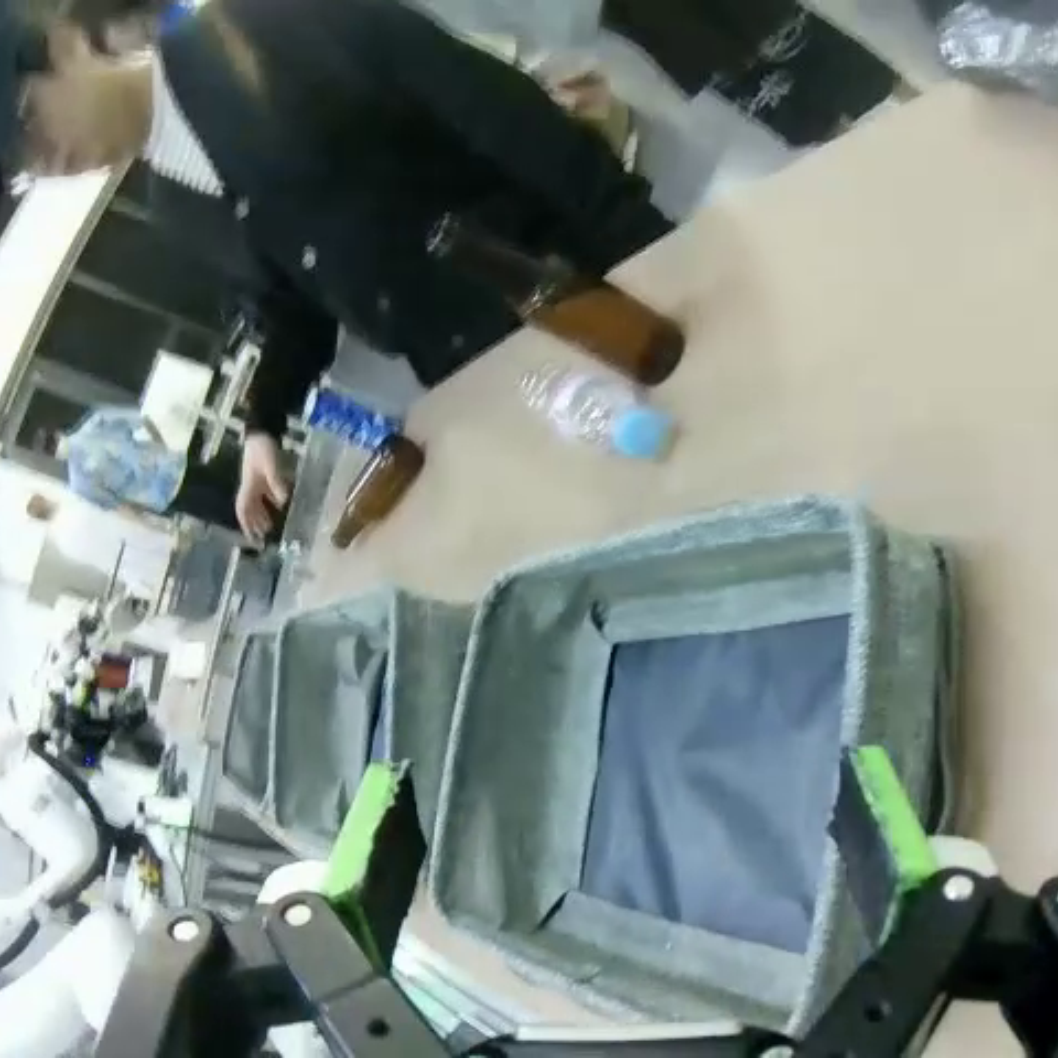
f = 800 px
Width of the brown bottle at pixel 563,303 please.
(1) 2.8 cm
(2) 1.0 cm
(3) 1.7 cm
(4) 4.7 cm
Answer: (4) 4.7 cm
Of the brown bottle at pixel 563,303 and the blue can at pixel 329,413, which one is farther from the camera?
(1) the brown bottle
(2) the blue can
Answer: (2) the blue can
